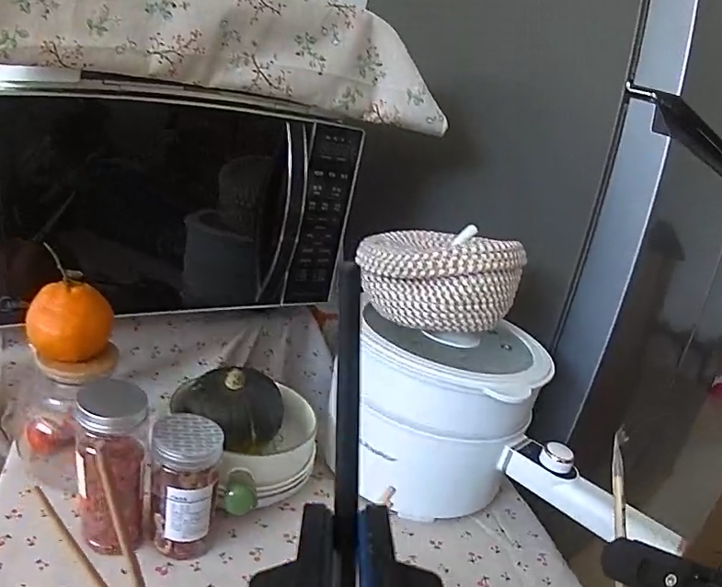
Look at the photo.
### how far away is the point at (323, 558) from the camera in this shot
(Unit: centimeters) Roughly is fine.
approx. 9 centimeters

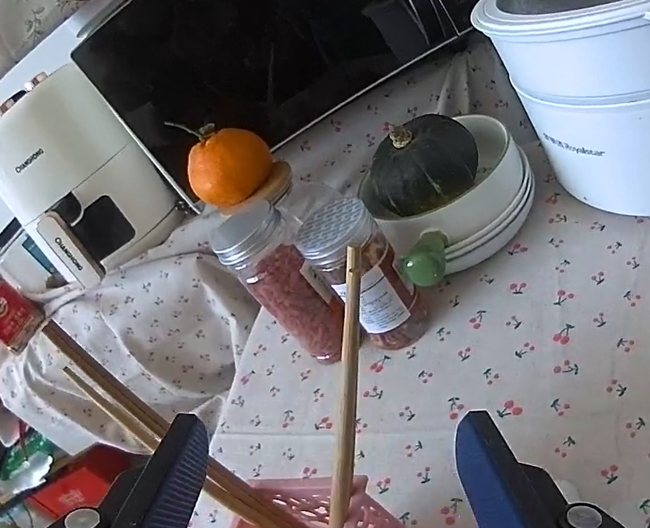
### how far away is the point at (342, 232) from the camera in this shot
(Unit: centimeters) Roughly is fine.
approx. 34 centimeters

